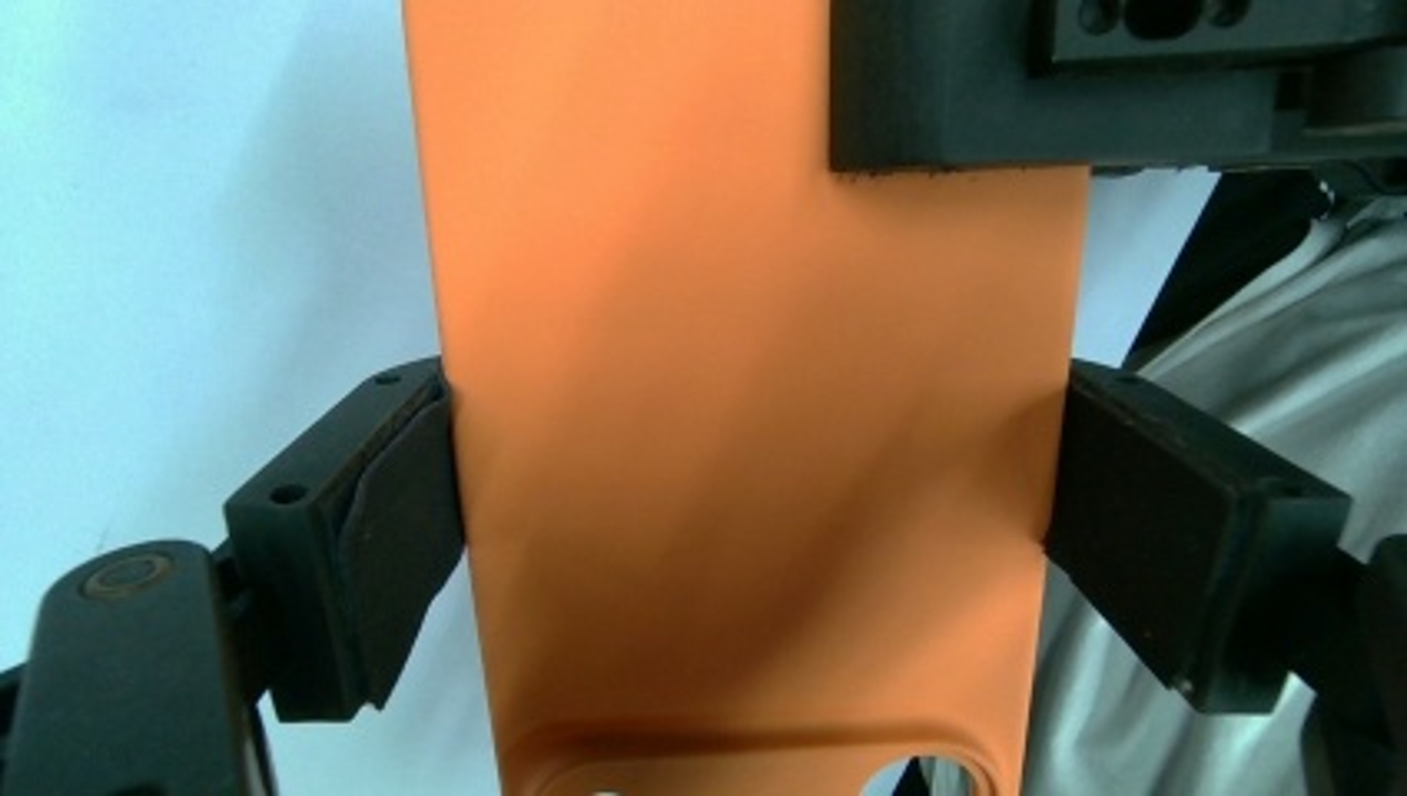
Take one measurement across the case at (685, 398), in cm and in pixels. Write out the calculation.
Actual size: about 6.9 cm
Endpoints: (456, 398), (1063, 398)
Size in the image = 1063 - 456 = 607 px
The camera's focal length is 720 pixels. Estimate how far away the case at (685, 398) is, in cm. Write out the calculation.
Depth = focal length * actual size / size in the image = 720 * 6.9 / 607 = 8.2 cm
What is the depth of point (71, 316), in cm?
12.5
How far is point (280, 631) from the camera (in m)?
0.065
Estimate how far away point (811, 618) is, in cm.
8.8
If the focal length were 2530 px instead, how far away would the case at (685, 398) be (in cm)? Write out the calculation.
Depth = focal length * actual size / size in the image = 2530 * 6.9 / 607 = 28.8 cm
